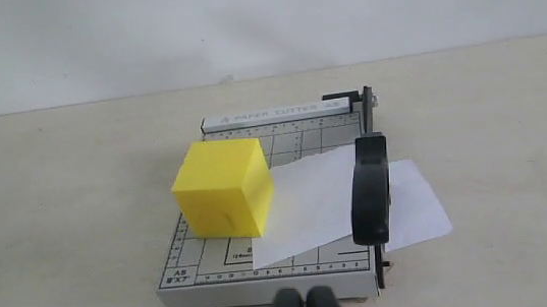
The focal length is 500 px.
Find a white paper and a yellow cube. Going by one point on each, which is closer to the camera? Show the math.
White paper: pixel (310, 216), depth ≈ 43.2 cm
Yellow cube: pixel (223, 187), depth ≈ 39.0 cm
Comparison: 39.0 < 43.2
Closer: yellow cube
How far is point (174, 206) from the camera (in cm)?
53.3
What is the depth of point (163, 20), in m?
0.639
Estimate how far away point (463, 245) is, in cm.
42.2
